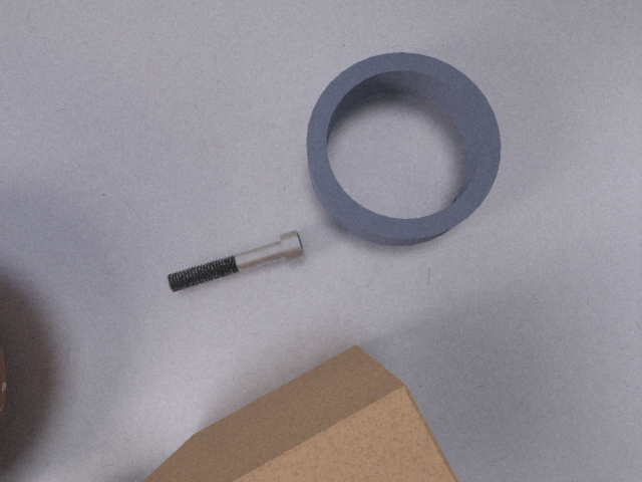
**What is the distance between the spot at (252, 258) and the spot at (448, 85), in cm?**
13.1

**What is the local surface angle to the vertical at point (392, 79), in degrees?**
0

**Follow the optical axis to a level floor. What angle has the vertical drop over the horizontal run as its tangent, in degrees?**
81

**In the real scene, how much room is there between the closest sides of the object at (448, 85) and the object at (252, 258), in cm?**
1.9

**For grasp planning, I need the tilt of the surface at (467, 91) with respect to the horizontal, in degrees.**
0

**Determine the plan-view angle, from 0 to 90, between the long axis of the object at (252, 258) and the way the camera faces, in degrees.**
73

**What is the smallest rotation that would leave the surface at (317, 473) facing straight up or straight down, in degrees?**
0

